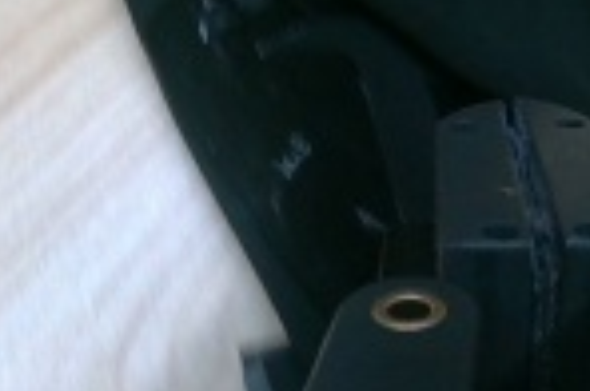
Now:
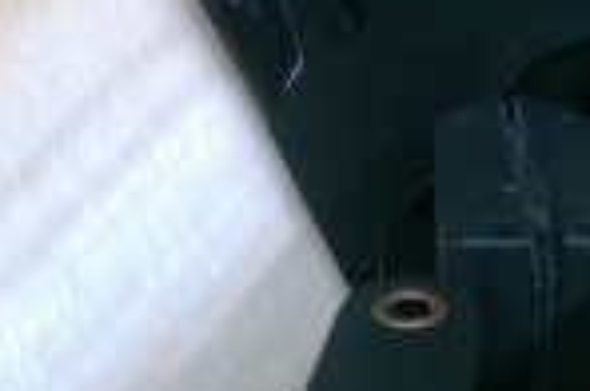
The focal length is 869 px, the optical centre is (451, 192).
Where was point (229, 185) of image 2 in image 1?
[112, 96]
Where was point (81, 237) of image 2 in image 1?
[1, 132]
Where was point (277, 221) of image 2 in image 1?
[146, 120]
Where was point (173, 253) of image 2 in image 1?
[68, 142]
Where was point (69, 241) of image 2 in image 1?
out of view
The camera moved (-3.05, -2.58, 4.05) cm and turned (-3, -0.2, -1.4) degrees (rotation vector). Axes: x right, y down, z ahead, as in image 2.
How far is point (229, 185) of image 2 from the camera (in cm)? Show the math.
In image 1: (112, 96)
Lens distortion: small
With the camera's turn undone = (112, 96) rotated by (3, 0.2, 1.4) degrees = (116, 42)
Disparity in y = 42 − 185 = -143 px
Pixels from centre = 42 − 192 = -150 px
Depth = (focal length × move down − pixels from centre × move ahead) ÷ disparity = (869 × (-2.58) − (-150) × 4.05) ÷ (-143) = (-2242.02 − (-607.5)) ÷ (-143) = -1634.52 ÷ (-143) = 11.4 cm
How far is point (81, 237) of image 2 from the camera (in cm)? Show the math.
In image 1: (1, 132)
Lens distortion: small
With the camera's turn undone = (1, 132) rotated by (3, 0.2, 1.4) degrees = (5, 75)
Disparity in y = 75 − 237 = -162 px
Pixels from centre = 75 − 192 = -117 px
Depth = (focal length × move down − pixels from centre × move ahead) ÷ disparity = (869 × (-2.58) − (-117) × 4.05) ÷ (-162) = (-2242.02 − (-473.85)) ÷ (-162) = -1768.17 ÷ (-162) = 10.9 cm
